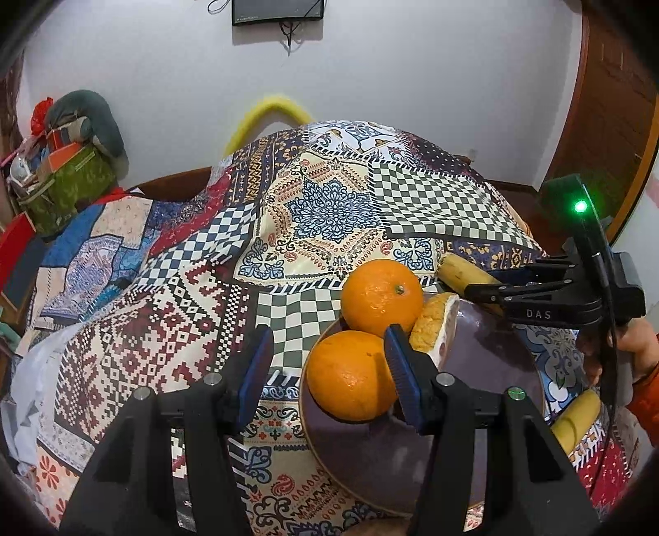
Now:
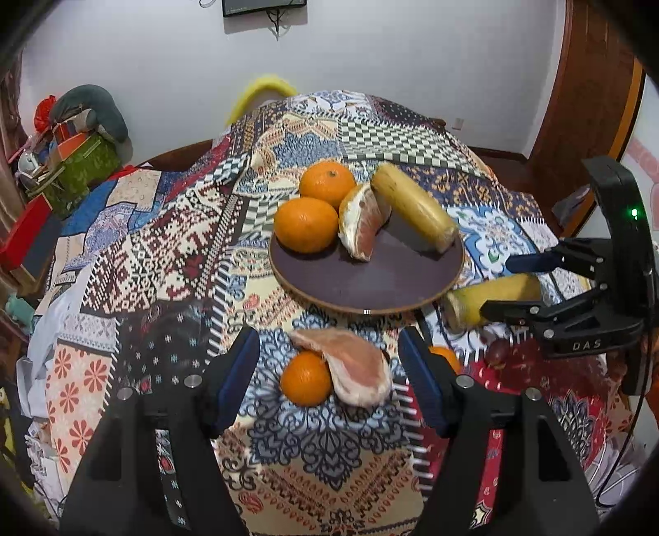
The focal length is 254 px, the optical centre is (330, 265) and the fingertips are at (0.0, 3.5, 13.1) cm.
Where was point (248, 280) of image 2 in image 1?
[274, 454]
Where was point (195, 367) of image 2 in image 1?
out of view
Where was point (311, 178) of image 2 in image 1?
[362, 291]
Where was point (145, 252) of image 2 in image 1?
[119, 371]
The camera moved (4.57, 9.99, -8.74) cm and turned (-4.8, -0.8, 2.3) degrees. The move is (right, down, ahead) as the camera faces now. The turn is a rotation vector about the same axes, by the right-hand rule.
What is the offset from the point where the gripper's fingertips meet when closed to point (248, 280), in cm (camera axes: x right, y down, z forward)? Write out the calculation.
Same point in image 1: (274, 454)
Lens distortion: too large to triangulate
Estimated depth: about 22.8 cm
Right of the camera: about -7.6 cm
Down from the camera: about 1.4 cm
From the fingertips = (right, down, depth) - fingertips = (-7.6, 1.4, 22.8) - (0.0, 3.5, 13.1) = (-7.6, -2.1, 9.7) cm
Between the fingers? no
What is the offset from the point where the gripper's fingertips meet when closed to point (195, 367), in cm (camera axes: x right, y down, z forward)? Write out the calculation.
Same point in image 1: out of view, so can't triangulate
Estimated depth: about 16.0 cm
Right of the camera: about -10.2 cm
Down from the camera: about 7.6 cm
From the fingertips = (right, down, depth) - fingertips = (-10.2, 7.6, 16.0) - (0.0, 3.5, 13.1) = (-10.2, 4.1, 2.9) cm
Between the fingers? no
